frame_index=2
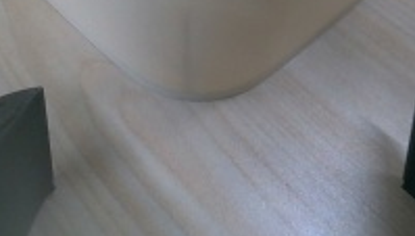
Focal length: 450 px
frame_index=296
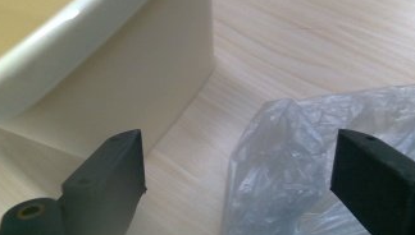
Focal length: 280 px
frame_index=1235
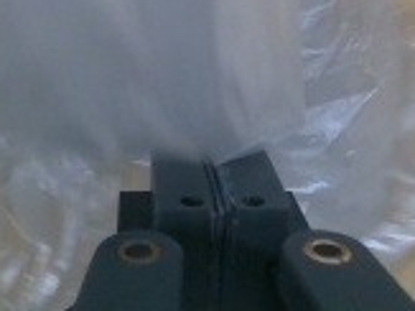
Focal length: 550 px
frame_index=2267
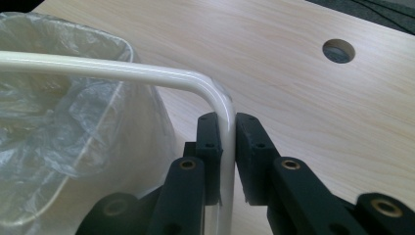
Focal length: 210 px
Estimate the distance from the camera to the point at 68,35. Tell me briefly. I'd estimate 199 mm.
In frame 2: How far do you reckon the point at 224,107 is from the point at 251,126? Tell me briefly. It's about 8 mm.
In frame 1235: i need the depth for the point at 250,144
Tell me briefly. I'd estimate 133 mm.
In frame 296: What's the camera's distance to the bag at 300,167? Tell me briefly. 219 mm from the camera.
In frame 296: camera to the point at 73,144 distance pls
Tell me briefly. Its depth is about 160 mm.
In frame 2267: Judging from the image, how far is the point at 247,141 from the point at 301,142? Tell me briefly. About 234 mm.
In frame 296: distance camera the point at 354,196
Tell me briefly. 89 mm from the camera.
